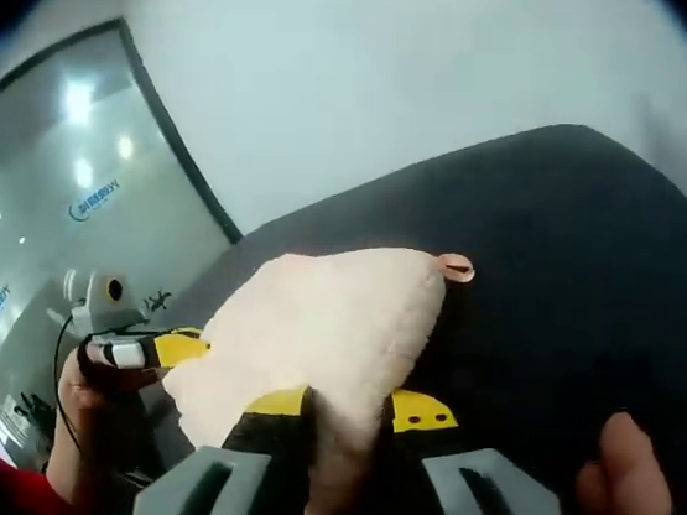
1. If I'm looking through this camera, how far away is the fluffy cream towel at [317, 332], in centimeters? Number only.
13.7
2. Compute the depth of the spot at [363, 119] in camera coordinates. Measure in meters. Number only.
0.573
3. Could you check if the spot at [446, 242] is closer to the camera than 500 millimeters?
Yes
